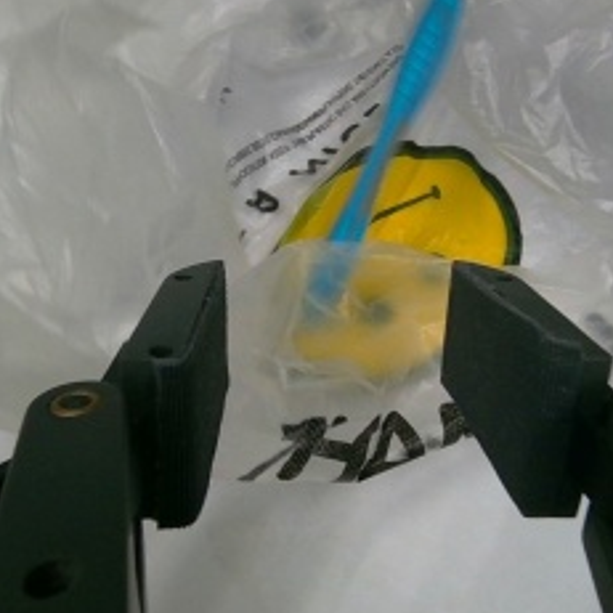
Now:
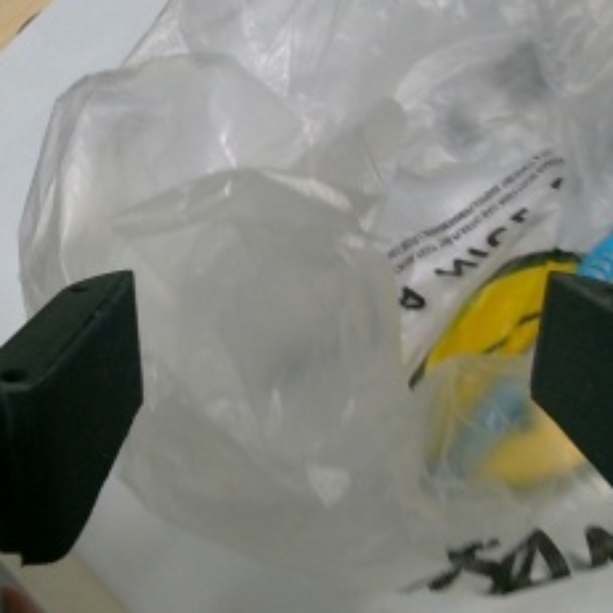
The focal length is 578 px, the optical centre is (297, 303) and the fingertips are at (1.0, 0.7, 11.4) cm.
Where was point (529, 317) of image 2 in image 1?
[382, 214]
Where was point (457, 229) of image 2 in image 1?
[311, 129]
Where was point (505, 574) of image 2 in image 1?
[359, 457]
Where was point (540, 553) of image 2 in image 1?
[395, 434]
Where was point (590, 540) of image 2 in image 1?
[444, 416]
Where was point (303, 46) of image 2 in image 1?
out of view
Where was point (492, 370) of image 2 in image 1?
[342, 254]
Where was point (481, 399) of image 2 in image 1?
[332, 282]
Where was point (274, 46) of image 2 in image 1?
out of view
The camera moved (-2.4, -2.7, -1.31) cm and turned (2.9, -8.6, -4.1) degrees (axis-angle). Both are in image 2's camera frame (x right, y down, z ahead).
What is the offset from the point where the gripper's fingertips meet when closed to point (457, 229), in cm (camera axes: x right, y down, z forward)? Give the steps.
In image 1: (311, 129)
Lens distortion: small
With the camera's turn undone = (311, 129) rotated by (-2.9, 8.6, 4.1) degrees = (409, 162)
Shift in y = 162 - 229 = -67 px
Pixels from centre = 162 - 303 = -141 px
Depth = (focal length * move down - pixels from centre * move ahead) / shift = (578 * (-2.7) - (-141) * (-1.31)) / (-67) = (-1560.6 - 184.71) / (-67) = -1745.31 / (-67) = 26.0 cm
Right of the camera = (x - centre x) * depth / focal length = (457 - 297) * 26.0 / 578 = 7.2 cm
Down from the camera = (y - centre y) * depth / focal length = (229 - 303) * 26.0 / 578 = -3.3 cm
Offset = (right, down, depth) - fingertips = (7.2, -3.3, 26.0) - (1.0, 0.7, 11.4) = (6.2, -4.0, 14.6) cm
Between the fingers? no
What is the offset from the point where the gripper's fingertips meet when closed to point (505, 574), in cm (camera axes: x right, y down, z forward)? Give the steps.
In image 1: (359, 457)
Lens distortion: small
With the camera's turn undone = (359, 457) rotated by (-2.9, 8.6, 4.1) degrees = (438, 501)
Shift in y = 501 - 574 = -73 px
Pixels from centre = 501 - 303 = 198 px
Depth = (focal length * move down - pixels from centre * move ahead) / shift = (578 * (-2.7) - 198 * (-1.31)) / (-73) = (-1560.6 - (-259.38)) / (-73) = -1301.22 / (-73) = 17.8 cm
Right of the camera = (x - centre x) * depth / focal length = (505 - 297) * 17.8 / 578 = 6.4 cm
Down from the camera = (y - centre y) * depth / focal length = (574 - 303) * 17.8 / 578 = 8.3 cm
Offset = (right, down, depth) - fingertips = (6.4, 8.3, 17.8) - (1.0, 0.7, 11.4) = (5.4, 7.6, 6.4) cm
Between the fingers? no
